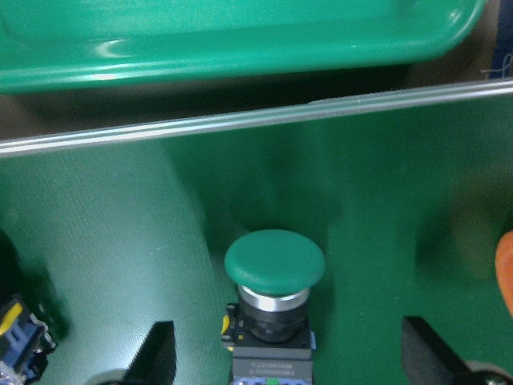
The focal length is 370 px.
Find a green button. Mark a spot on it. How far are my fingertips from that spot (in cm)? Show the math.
Where the fingertips would meet: at (285, 328), depth: about 16.0 cm
Green button: at (275, 262), depth: about 14.0 cm
Ahead = object depth - fingertip depth = 14.0 - 16.0 = -2.0 cm
Right of the fingertips: about -0.6 cm
Down from the fingertips: about -3.2 cm
Total distance = sqrt(ahead^2 + right^2 + down^2) = sqrt((-2.0)^2 + (-0.6)^2 + (-3.2)^2) = 3.8 cm
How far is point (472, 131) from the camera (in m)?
0.141
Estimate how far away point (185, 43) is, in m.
0.181
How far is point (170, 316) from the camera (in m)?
0.174
